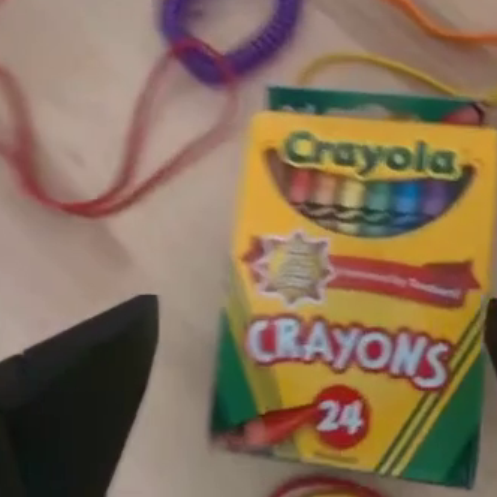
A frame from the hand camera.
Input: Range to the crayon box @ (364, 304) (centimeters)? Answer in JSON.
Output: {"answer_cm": 13.1}
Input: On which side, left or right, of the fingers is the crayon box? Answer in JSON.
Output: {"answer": "right"}
